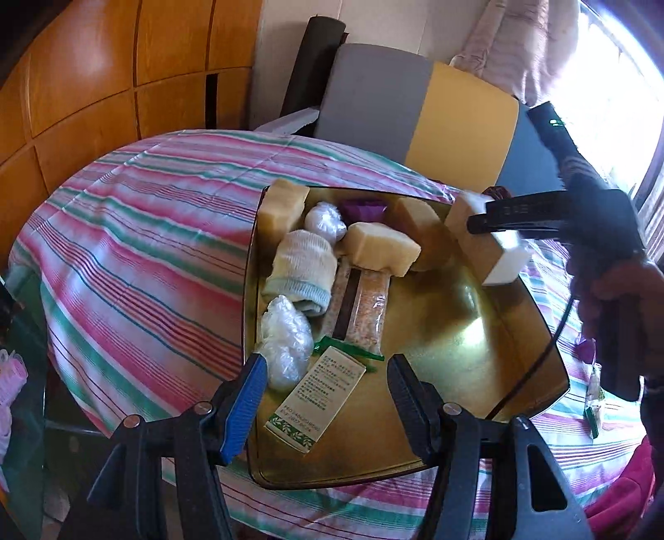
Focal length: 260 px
> whether the surface at (344, 368) is farther from the viewer than the surface at (461, 141)
Yes or no?
No
> What's the 3D distance the surface at (465, 119) to the surface at (375, 220)?
About 32.8 inches
> Depth to the surface at (362, 152), please.
About 18.7 inches
> What's the camera depth reading for the surface at (465, 119)?
About 27.2 inches
